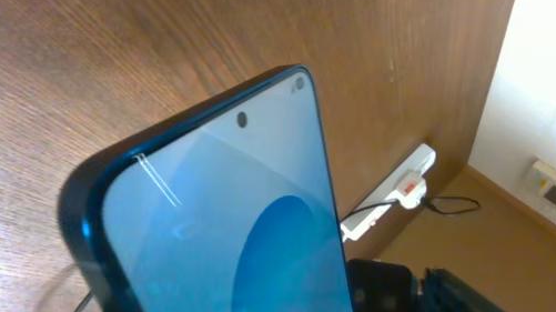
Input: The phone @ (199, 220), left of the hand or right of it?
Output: left
